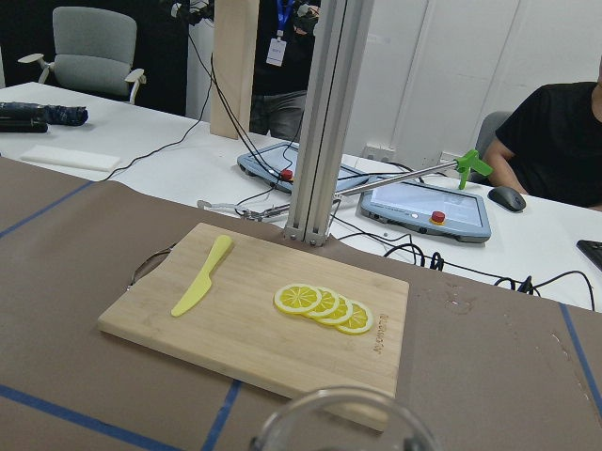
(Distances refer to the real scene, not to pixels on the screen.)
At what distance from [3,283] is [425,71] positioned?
2243mm

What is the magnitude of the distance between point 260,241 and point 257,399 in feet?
0.855

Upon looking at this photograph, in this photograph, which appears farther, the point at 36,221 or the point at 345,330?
the point at 36,221

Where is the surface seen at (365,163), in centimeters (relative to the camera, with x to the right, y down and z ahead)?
(18.7, -18.0, 128.3)

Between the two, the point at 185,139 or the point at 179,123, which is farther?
the point at 179,123

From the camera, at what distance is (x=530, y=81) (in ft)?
7.282

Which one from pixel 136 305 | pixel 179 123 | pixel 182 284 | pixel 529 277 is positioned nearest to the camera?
pixel 136 305

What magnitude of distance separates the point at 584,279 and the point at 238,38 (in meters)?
1.033

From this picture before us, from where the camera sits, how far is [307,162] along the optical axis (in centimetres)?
62.1

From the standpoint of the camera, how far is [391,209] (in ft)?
3.312

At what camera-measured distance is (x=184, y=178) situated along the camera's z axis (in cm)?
106.2

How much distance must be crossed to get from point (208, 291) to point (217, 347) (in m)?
0.092

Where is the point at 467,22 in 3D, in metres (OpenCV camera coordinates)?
(0.825, -1.007, 2.162)

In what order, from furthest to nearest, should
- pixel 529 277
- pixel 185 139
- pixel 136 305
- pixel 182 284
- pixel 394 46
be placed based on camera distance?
pixel 394 46
pixel 185 139
pixel 529 277
pixel 182 284
pixel 136 305

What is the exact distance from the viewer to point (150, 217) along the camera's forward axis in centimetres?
70.2

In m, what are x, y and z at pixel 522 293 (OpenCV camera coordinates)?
(0.336, 0.106, 0.663)

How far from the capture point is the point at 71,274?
0.559m

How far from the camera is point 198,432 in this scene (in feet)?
1.316

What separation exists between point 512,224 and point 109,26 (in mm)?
2246

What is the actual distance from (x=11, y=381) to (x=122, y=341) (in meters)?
0.105

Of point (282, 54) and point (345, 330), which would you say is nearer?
point (345, 330)

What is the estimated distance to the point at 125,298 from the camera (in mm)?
512

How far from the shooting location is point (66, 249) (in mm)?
602
